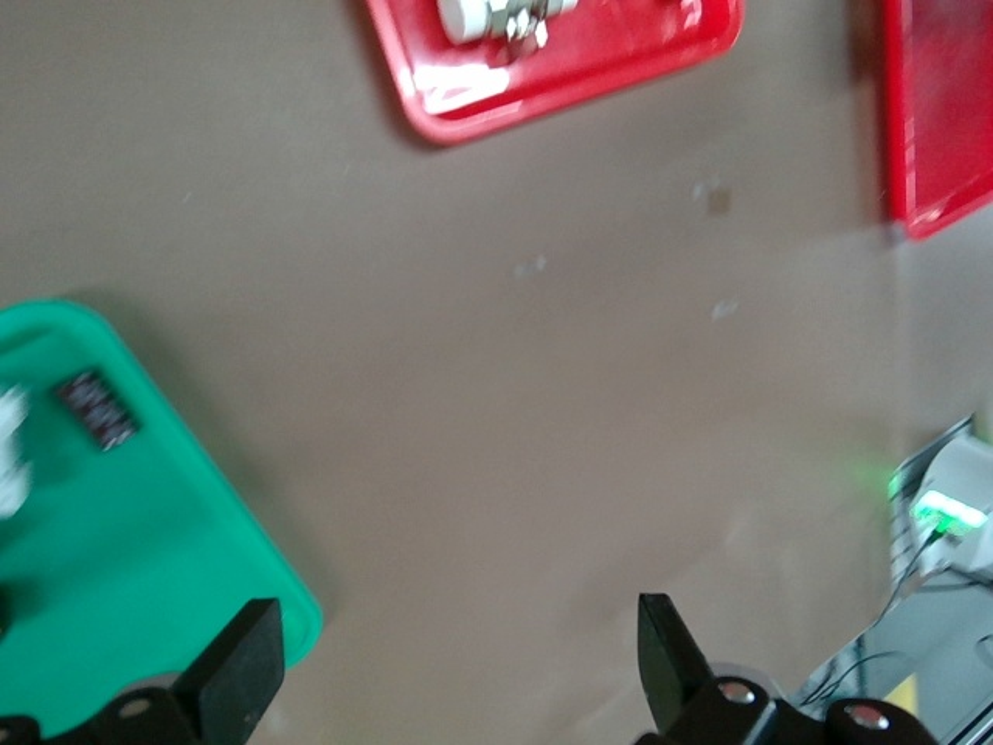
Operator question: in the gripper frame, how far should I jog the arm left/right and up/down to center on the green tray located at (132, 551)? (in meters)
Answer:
It's 0.261m left and 0.088m down.
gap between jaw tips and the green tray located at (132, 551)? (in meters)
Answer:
Around 0.384m, I'd say.
